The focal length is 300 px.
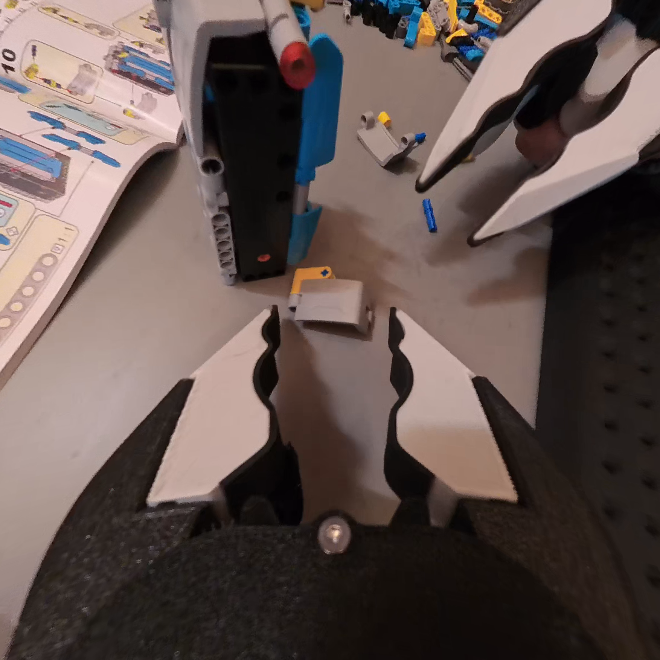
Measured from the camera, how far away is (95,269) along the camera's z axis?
158 mm

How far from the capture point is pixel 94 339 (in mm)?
146

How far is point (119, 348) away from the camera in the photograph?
14.7cm

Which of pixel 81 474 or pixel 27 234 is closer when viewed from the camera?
pixel 81 474

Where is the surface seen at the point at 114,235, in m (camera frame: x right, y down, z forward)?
(-0.114, -0.049, 0.166)

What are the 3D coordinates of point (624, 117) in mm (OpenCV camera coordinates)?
(114, -82, 116)

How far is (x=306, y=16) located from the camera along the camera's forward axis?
88 millimetres

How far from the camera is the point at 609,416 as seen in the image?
15.8 centimetres

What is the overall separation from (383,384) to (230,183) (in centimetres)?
11.7

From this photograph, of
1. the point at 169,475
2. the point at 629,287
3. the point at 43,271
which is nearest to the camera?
the point at 169,475

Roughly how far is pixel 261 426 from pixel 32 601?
46mm

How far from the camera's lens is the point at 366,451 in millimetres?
150

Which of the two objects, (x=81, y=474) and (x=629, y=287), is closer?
(x=81, y=474)

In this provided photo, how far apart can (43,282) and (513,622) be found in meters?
0.200

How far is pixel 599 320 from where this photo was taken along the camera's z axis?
0.180 metres

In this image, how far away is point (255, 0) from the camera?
0.234 feet

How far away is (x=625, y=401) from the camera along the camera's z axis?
163 millimetres

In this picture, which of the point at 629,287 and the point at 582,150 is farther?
the point at 629,287

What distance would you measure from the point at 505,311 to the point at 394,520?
0.179 metres

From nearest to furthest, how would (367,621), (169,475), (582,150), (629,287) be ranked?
(367,621)
(169,475)
(582,150)
(629,287)

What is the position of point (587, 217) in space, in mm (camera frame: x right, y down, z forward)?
(185, -80, 214)

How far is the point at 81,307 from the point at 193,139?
0.110 metres

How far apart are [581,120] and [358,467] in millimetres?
215
